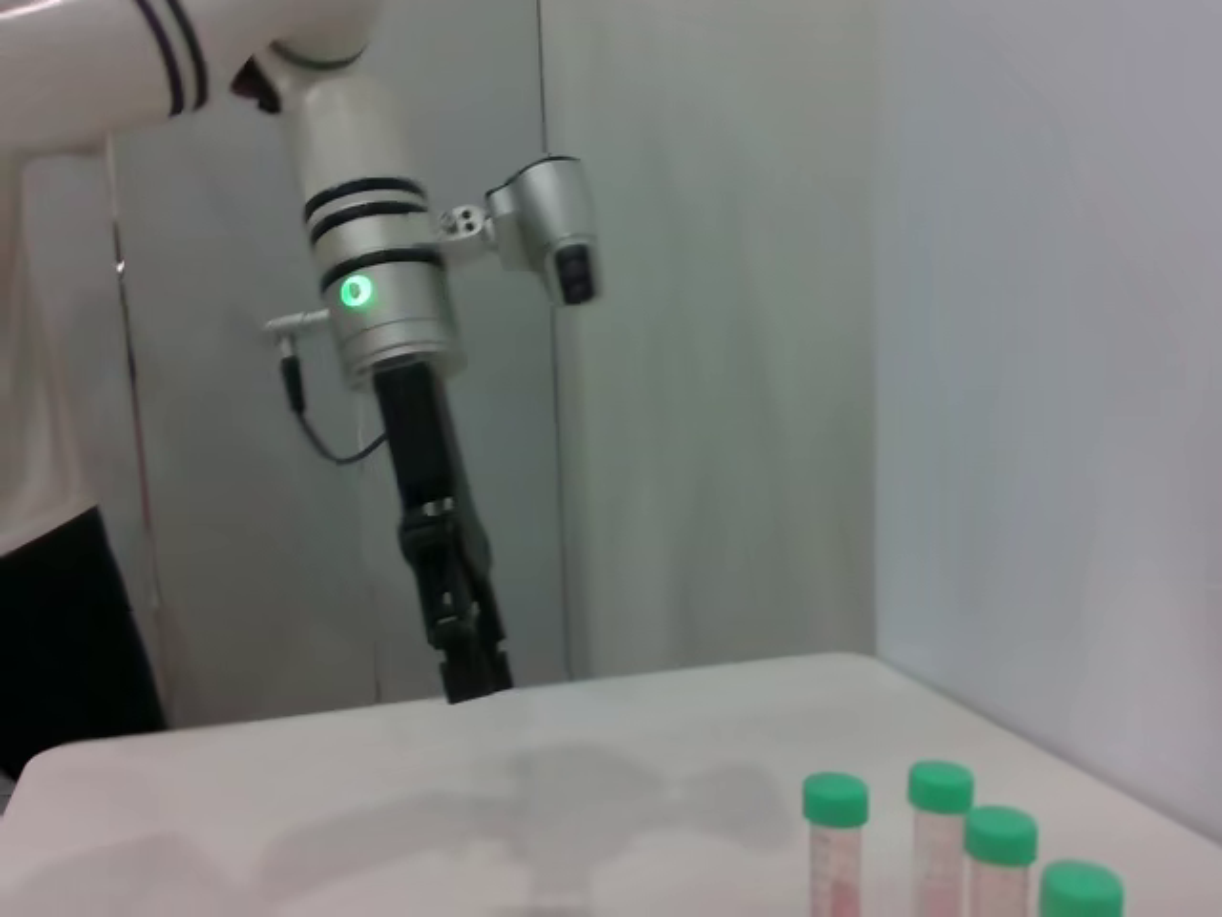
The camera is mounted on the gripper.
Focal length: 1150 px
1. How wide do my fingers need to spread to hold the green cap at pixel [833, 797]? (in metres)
0.021 m
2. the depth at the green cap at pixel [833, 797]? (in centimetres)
38.3 cm
